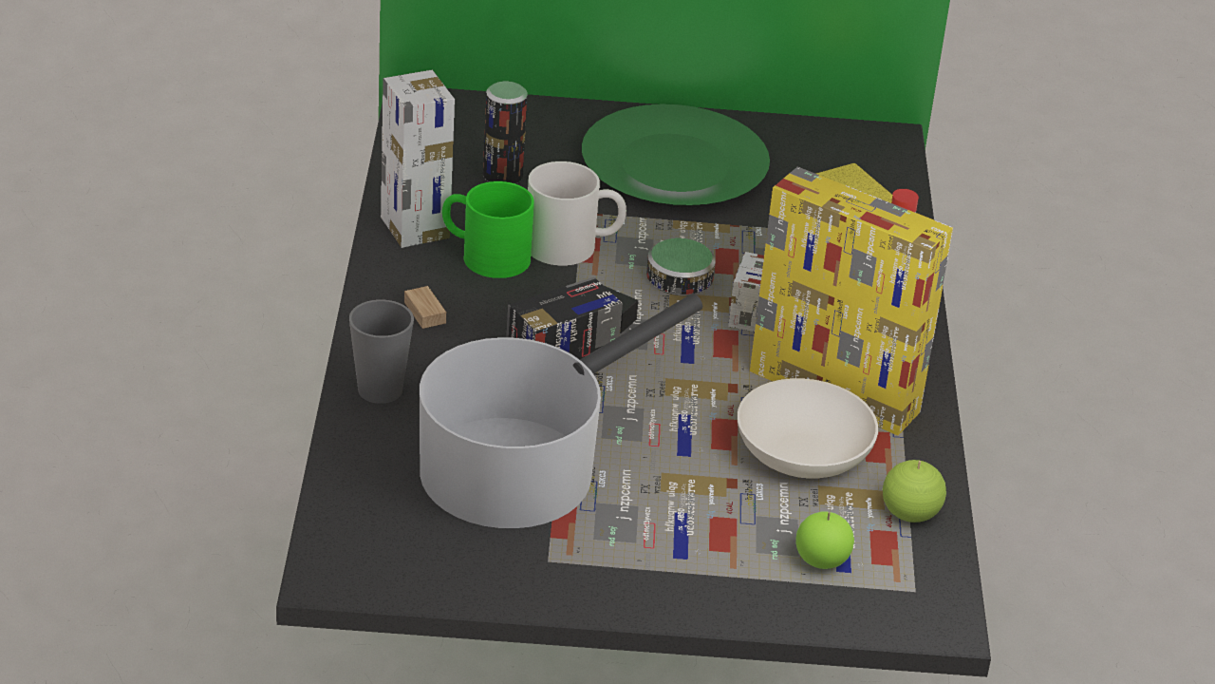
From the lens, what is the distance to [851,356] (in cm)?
289.4

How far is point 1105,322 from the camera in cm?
442.1

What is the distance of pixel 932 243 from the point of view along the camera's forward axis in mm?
2766

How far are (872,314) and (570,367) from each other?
352mm

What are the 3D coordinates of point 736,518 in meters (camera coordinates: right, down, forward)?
(0.143, 0.196, 2.773)

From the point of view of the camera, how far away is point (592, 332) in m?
2.96

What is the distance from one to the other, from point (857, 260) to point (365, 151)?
6.720 feet

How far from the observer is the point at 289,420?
4.04 meters

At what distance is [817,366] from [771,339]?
0.214ft

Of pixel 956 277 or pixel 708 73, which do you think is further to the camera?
pixel 956 277

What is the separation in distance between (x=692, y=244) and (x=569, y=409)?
39.4 cm

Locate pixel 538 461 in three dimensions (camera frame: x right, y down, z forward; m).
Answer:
(-0.074, 0.128, 2.682)

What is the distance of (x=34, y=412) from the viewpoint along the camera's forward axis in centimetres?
401.3

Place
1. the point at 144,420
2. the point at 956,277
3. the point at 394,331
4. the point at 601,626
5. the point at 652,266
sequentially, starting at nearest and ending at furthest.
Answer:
the point at 601,626 < the point at 394,331 < the point at 652,266 < the point at 144,420 < the point at 956,277

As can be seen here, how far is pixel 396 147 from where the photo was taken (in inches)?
121.83

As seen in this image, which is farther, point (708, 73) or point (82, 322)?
point (82, 322)

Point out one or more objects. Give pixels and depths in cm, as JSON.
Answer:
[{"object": "plate", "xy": [675, 154], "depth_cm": 337.4}, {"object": "bowl", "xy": [807, 427], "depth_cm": 290.6}]

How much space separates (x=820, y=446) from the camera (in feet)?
9.45
